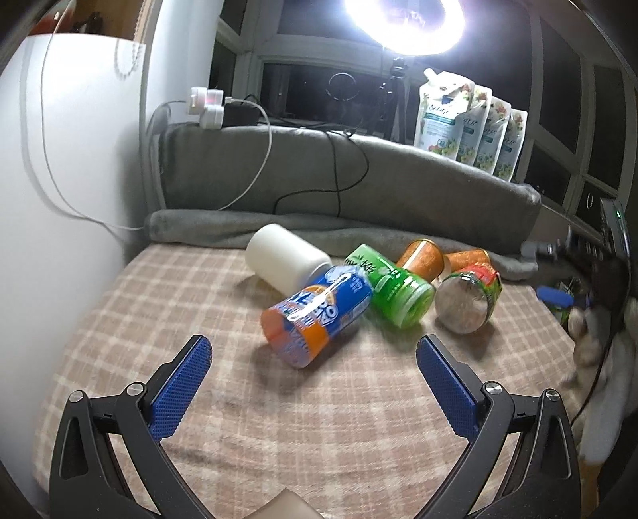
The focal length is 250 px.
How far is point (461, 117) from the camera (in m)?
0.403
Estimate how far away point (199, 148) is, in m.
0.352
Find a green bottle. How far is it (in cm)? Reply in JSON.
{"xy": [402, 296], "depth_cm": 26.0}
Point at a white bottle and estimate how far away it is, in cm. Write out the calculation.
Position in the image: (284, 260)
Edge pixels: (268, 283), (301, 238)
Apparent size = √((301 - 268)² + (283 - 238)²) = 56 px
True size ≈ 6.7 cm
Depth = focal length × true size / apparent size = 250 × 6.7 / 56 = 29.9 cm
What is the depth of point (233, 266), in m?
0.349
